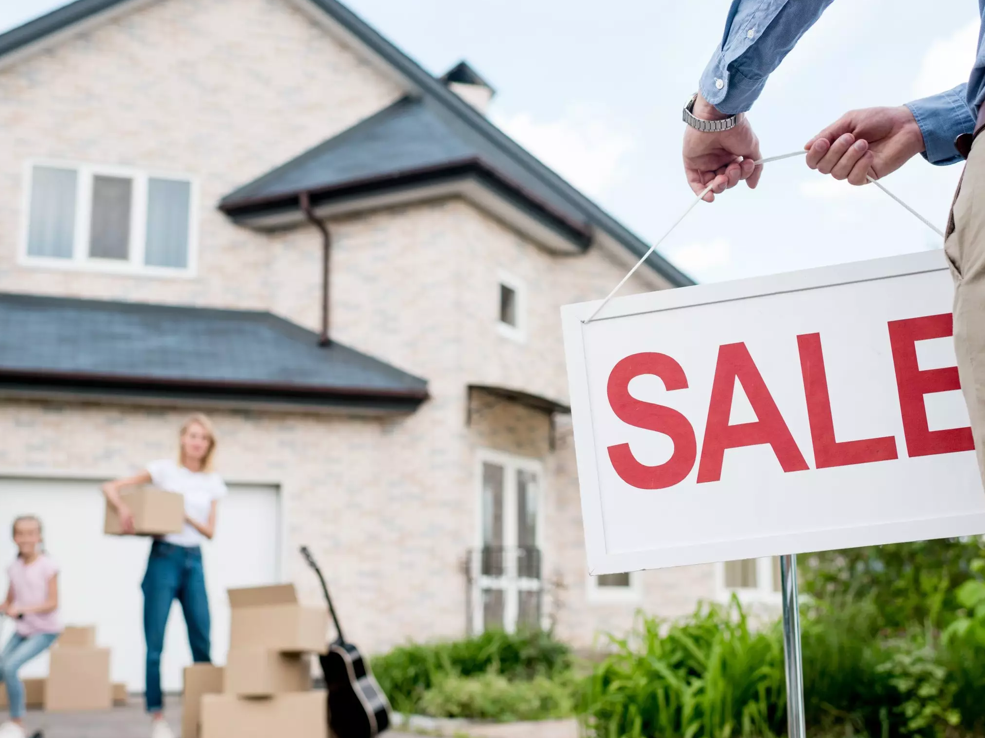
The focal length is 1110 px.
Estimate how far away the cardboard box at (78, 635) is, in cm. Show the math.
Opposite edges: (58, 637), (95, 636)
Physical size ≈ 35.6 cm
Size in pixels = sqrt((95 - 58)^2 + (637 - 636)^2) = 37 px
Depth = focal length * physical size / size in pixels = 1110 * 35.6 / 37 = 1068.0 cm
